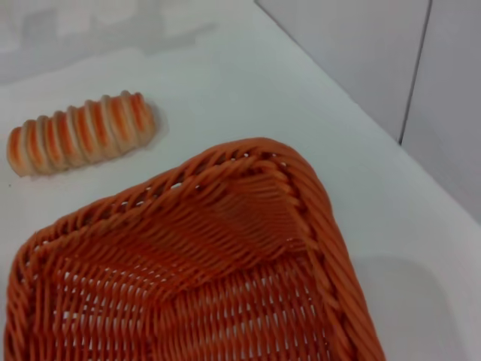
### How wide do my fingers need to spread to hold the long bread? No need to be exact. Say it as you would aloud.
six centimetres

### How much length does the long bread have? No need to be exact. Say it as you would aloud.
fourteen centimetres

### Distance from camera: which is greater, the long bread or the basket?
the long bread

